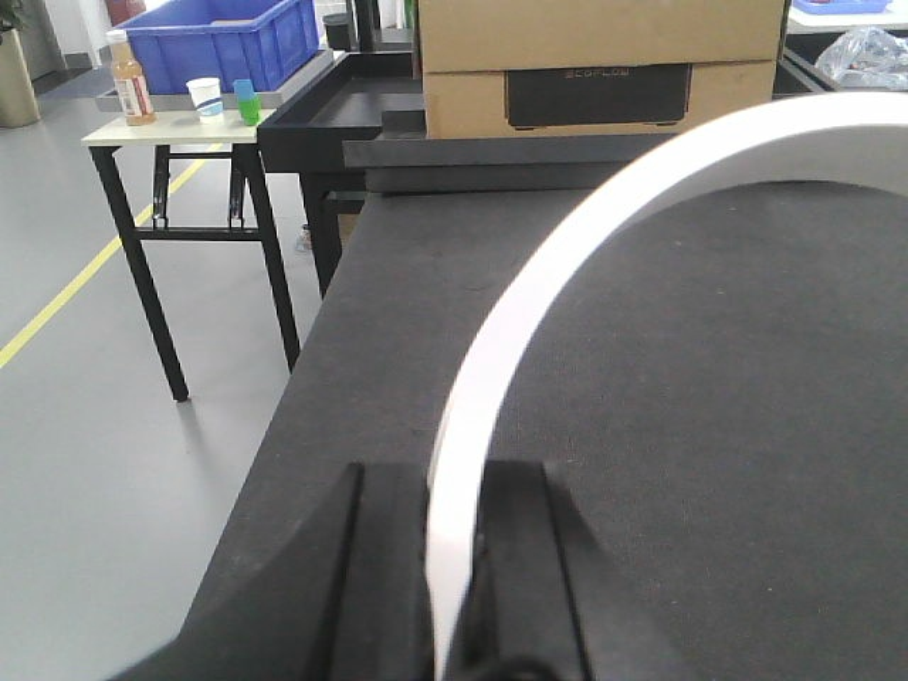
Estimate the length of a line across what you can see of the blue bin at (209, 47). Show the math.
Real size ≈ 45.6 cm
Edges: (132, 47), (318, 47)
Apparent size = 318 − 132 = 186 px
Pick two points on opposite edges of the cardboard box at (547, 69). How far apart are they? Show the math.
Real size ≈ 45.7 cm
Edges: (423, 69), (773, 69)
Apparent size = 773 − 423 = 350 px
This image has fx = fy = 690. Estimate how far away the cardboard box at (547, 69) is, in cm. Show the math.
Distance = focal length × real size / apparent size = 690 × 45.7 / 350 = 90.1 cm
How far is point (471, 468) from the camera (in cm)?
9.4
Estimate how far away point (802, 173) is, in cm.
14.1
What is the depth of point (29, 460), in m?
1.715
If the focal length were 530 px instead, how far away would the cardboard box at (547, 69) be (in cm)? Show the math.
Distance = focal length × real size / apparent size = 530 × 45.7 / 350 = 69.2 cm
